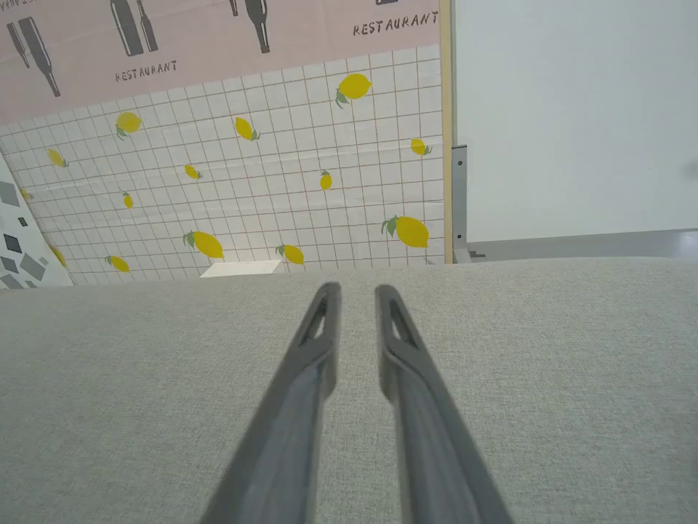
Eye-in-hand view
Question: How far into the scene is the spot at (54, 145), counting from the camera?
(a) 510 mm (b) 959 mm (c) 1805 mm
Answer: b

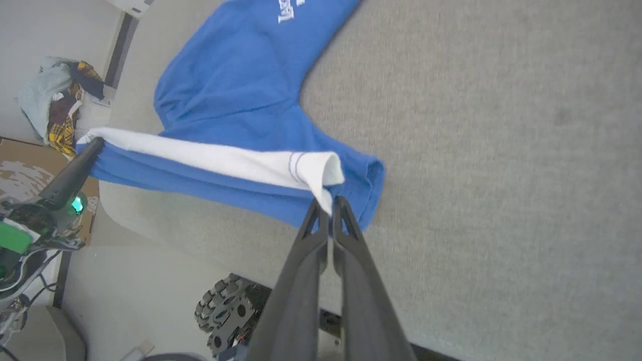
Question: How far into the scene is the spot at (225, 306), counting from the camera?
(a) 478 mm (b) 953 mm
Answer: a

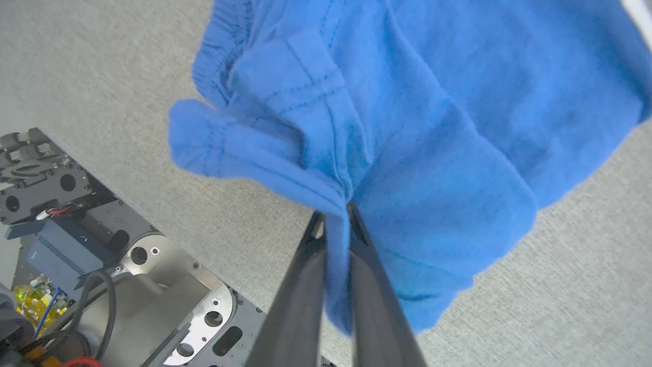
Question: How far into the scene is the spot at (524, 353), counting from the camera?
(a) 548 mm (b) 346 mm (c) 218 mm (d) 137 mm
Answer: d

